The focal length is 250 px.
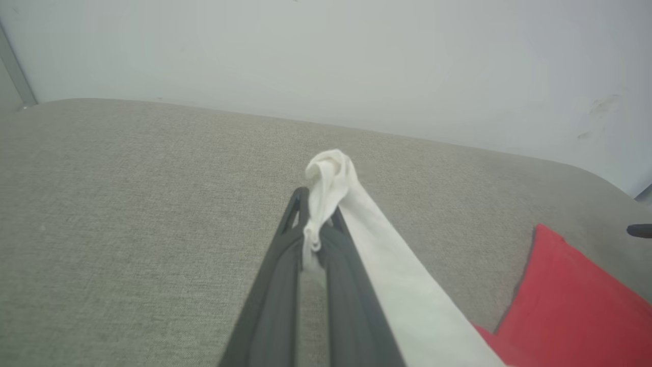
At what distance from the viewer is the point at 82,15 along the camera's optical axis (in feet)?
1.47

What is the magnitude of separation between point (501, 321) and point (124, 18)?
718 mm

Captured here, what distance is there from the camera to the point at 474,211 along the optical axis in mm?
295

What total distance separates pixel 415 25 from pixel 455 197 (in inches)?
15.11

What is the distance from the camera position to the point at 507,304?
0.21 metres

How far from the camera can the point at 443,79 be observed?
0.57 meters

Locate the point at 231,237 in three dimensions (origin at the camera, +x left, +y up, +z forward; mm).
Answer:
(77, -52, 207)

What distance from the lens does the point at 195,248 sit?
193 millimetres

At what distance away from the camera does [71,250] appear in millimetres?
175

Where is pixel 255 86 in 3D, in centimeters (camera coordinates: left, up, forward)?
(15.3, 19.3, 55.2)

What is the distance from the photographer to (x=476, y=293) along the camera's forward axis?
209 millimetres

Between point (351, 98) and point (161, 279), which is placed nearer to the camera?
point (161, 279)

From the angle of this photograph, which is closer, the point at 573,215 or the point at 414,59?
the point at 573,215

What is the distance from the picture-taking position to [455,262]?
0.753 ft

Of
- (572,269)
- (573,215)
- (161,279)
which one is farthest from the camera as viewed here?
(573,215)

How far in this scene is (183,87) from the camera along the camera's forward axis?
543 mm

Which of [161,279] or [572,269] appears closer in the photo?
[161,279]

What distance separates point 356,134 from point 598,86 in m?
0.70

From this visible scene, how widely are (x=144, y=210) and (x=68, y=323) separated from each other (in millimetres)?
93

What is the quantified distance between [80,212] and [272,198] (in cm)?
15.9

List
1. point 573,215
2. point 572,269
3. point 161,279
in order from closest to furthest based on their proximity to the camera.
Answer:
point 161,279 → point 572,269 → point 573,215

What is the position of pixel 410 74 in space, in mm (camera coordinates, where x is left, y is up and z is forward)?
(-191, 224, 559)

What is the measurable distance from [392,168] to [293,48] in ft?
1.13
